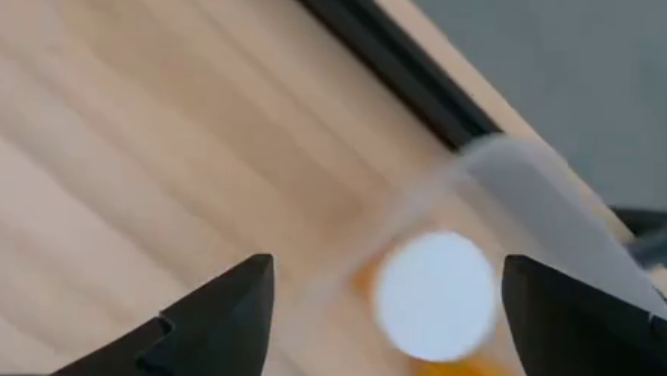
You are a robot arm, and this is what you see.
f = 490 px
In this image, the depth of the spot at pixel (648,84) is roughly 1172 mm.
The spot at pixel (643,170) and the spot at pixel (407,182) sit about 1182 mm from each other.
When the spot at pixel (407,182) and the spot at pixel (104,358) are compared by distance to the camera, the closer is the spot at pixel (104,358).
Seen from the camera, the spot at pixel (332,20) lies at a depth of 228 mm.
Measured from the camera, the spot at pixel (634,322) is 71 mm away.
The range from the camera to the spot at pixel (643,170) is 1173 mm.
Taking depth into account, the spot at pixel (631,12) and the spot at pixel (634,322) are 1362 mm apart.
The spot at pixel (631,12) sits 1160 mm from the camera.
